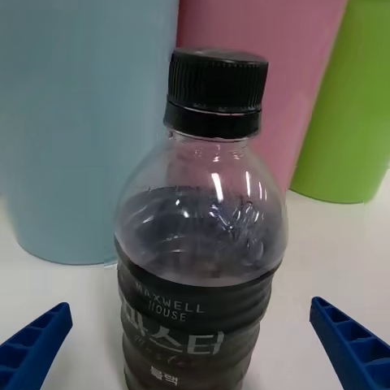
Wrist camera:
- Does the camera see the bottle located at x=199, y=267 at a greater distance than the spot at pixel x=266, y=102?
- nope
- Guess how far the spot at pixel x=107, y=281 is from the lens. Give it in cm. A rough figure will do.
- 26 centimetres or so.
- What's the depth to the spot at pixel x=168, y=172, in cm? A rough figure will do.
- That's 11 centimetres.
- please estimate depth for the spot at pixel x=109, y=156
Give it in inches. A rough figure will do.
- About 9 inches from the camera.
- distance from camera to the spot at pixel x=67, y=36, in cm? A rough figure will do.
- It's 19 centimetres away.
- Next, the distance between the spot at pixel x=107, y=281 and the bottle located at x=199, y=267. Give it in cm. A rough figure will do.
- Around 18 centimetres.
